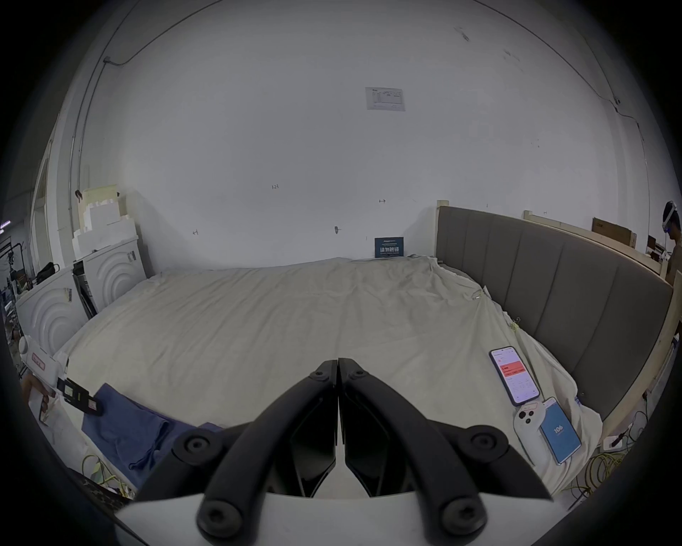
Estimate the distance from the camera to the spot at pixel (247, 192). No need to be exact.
Roughly 1.07 m.
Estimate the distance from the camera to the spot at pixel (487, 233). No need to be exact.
Roughly 0.58 m.
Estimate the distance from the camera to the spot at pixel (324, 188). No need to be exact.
Roughly 1.07 m.
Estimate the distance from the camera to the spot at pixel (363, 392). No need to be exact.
Roughly 0.07 m.
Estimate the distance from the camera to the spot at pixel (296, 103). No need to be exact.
Roughly 0.88 m.
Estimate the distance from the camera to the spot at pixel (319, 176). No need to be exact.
Roughly 1.05 m.
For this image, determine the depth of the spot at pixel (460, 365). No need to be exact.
Maybe 0.37 m.
